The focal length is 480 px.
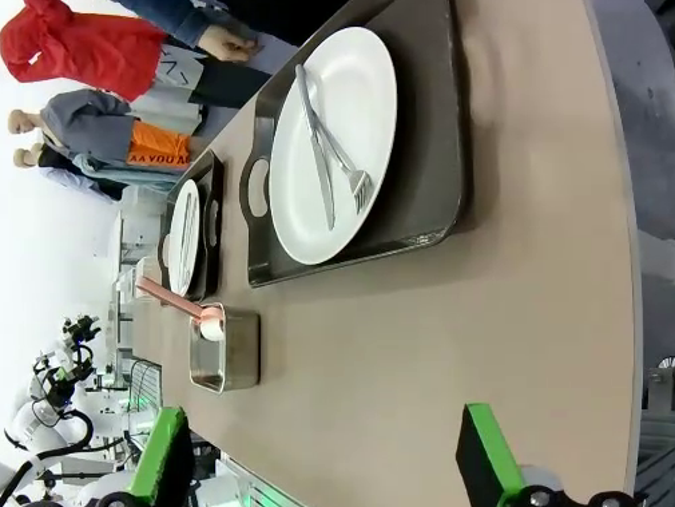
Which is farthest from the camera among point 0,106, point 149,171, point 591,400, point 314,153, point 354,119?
point 0,106

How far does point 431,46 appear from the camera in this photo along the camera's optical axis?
40.3 cm

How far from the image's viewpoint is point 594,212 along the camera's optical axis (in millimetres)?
264

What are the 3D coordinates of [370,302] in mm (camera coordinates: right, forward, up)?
(31, 448, -46)

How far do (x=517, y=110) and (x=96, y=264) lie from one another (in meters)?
5.17

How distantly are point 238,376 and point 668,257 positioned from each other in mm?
686

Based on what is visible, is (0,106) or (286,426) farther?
(0,106)

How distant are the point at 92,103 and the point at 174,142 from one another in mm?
665

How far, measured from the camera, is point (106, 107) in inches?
119.81

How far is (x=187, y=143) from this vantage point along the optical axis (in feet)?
11.09

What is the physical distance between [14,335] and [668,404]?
519.6cm

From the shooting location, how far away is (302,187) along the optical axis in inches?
21.90

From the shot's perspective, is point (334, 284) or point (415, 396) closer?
point (415, 396)

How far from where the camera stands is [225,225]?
83.0cm

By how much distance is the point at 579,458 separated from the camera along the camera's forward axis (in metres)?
0.25

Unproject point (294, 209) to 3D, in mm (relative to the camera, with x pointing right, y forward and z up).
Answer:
(-50, 563, 52)

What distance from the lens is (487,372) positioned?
1.058 feet

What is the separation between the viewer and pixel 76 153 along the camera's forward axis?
9.795 ft

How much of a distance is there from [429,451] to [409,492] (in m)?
0.05

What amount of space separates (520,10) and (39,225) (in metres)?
5.14

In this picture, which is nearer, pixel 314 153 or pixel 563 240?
pixel 563 240

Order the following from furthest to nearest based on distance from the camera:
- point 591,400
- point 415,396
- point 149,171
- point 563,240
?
point 149,171
point 415,396
point 563,240
point 591,400

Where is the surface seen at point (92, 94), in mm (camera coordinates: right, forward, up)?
(-1684, 2945, 1129)
